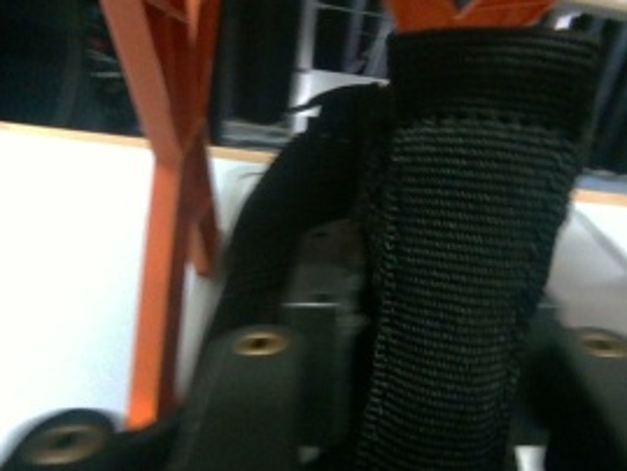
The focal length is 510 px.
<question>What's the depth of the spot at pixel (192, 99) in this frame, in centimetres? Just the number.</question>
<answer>12.6</answer>
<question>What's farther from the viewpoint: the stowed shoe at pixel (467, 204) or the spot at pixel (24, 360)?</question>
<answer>spot at pixel (24, 360)</answer>
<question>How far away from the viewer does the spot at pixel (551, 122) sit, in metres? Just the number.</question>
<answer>0.069</answer>
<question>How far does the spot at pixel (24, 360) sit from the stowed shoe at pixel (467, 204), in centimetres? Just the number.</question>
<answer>17.4</answer>
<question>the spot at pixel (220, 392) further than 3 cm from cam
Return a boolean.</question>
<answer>true</answer>
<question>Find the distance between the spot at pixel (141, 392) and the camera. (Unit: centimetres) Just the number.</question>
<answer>10.9</answer>
